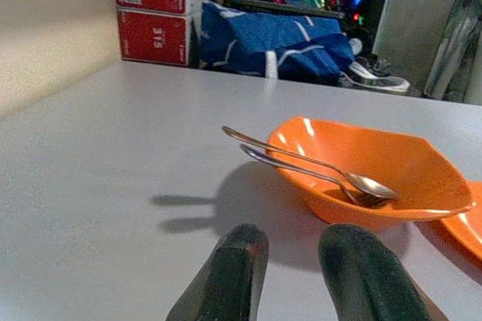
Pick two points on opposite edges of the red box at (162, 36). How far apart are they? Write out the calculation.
Physical size ≈ 17.0 cm
Opposite edges: (119, 33), (196, 40)
Size in pixels = √((196 - 119)² + (40 - 33)²) = 77 px
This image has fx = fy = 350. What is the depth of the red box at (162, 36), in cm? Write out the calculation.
Distance = focal length · physical size / size in pixels = 350 · 17.0 / 77 = 77.3 cm
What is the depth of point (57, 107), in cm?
49.1
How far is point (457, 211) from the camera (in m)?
0.260
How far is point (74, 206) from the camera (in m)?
0.302
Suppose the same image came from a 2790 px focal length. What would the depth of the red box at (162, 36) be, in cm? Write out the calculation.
Distance = focal length · physical size / size in pixels = 2790 · 17.0 / 77 = 616.0 cm
